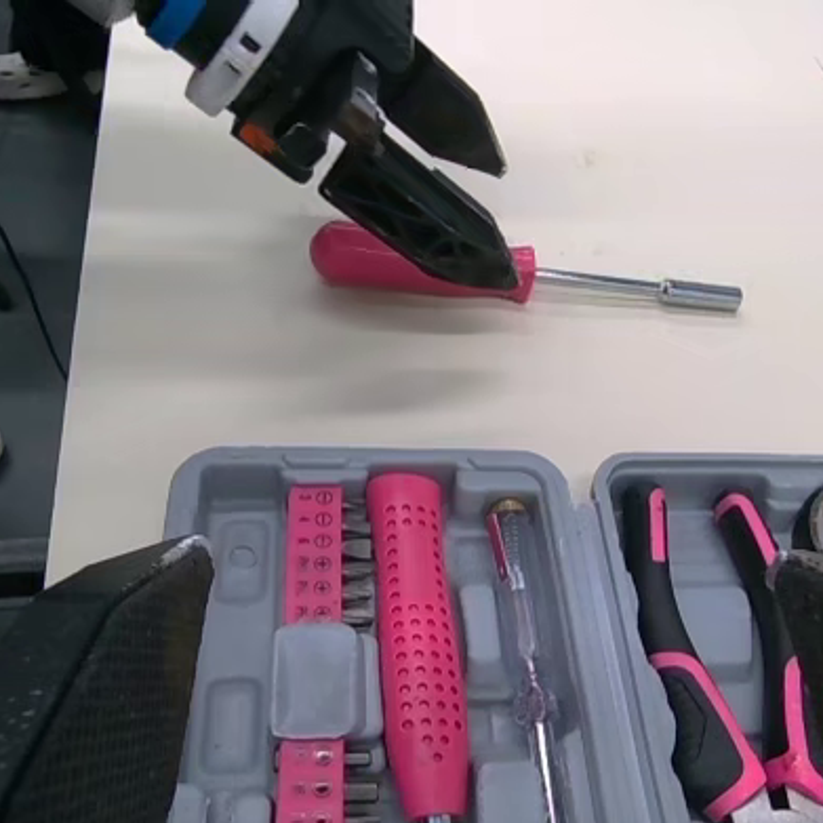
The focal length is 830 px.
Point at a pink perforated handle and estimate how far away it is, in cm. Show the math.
Location: (417, 632)
Edges: (380, 648), (458, 642)
Span in the image = √((458 - 380)² + (648 - 642)²) = 78 px
Actual span ≈ 2.1 cm
Depth = focal length × actual span / span in the image = 830 × 2.1 / 78 = 22.3 cm
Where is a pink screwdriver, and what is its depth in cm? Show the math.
Location: (352, 257)
Edges: (522, 302), (529, 247)
Span in the image = √((529 - 522)² + (302 - 247)²) = 55 px
Actual span ≈ 2.0 cm
Depth = focal length × actual span / span in the image = 830 × 2.0 / 55 = 30.2 cm
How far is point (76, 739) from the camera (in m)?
0.063
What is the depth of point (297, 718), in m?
0.204
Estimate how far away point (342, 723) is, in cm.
20.5
